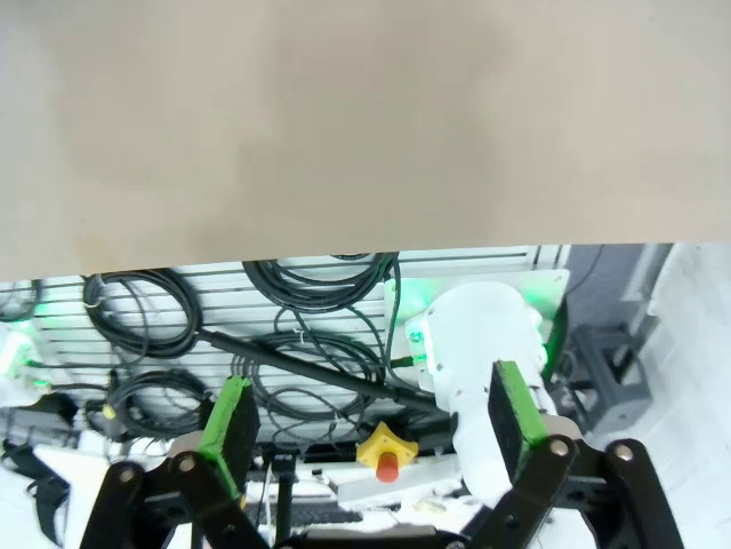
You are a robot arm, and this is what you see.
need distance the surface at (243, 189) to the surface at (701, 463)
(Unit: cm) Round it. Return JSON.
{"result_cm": 194}
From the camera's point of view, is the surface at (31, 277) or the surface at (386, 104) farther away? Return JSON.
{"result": "surface at (31, 277)"}
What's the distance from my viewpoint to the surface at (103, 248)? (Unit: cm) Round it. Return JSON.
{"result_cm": 29}
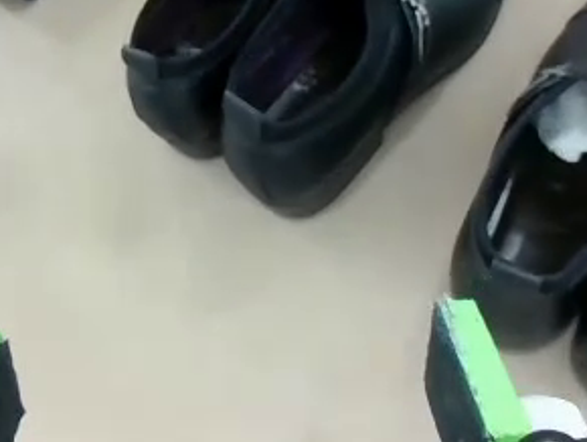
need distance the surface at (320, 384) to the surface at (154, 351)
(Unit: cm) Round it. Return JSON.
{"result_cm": 10}
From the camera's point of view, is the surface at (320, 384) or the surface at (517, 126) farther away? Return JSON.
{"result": "surface at (320, 384)"}
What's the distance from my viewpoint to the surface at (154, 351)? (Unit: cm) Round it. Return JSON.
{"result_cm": 43}
